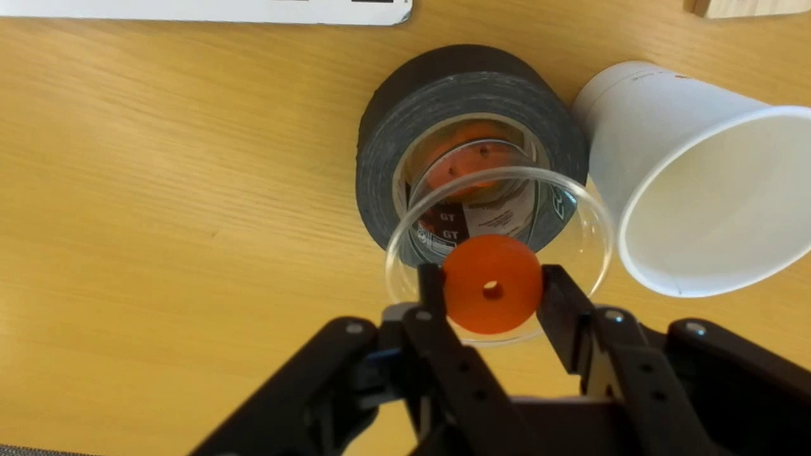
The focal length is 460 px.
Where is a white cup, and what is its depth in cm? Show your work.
Position in the image: (646, 127)
Opposite edges: (692, 79), (692, 297)
Size in pixels = 297 − 79 = 218 px
Actual size ≈ 9.5 cm
Distance from the camera = focal length × actual size ÷ size in pixels = 460 × 9.5 ÷ 218 = 20.0 cm
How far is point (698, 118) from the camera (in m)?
0.172
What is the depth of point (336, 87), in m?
0.254
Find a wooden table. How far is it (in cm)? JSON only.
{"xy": [159, 159], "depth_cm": 27.3}
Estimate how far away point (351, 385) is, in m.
0.112
